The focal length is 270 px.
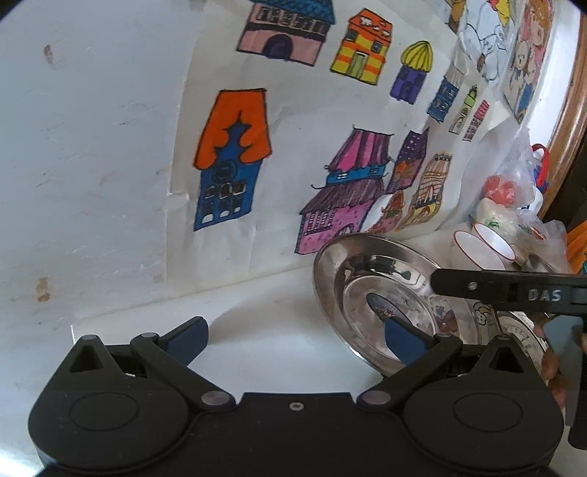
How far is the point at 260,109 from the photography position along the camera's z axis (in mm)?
124

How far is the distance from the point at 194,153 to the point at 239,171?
0.029m

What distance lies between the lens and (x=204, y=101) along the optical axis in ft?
0.344

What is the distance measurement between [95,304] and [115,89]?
125mm

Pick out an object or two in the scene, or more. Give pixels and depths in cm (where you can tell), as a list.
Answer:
- patterned dish (520, 334)
- steel plate (367, 278): 23.7 cm

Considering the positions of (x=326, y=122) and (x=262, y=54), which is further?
(x=326, y=122)

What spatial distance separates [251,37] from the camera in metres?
0.093

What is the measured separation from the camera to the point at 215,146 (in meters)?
0.125

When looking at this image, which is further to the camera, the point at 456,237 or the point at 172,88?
the point at 456,237

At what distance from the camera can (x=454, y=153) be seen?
0.275m

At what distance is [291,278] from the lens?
0.718ft

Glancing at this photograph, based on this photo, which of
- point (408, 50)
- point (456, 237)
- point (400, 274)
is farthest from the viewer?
point (456, 237)

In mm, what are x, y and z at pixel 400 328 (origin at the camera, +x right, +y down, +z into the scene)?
(50, 36, 121)

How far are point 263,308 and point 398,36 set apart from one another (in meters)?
0.209

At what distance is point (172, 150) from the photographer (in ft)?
0.370

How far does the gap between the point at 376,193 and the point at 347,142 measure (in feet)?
0.229

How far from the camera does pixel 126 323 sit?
14.5 centimetres

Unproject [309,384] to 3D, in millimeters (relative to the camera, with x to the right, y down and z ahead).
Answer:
(9, 80, 154)
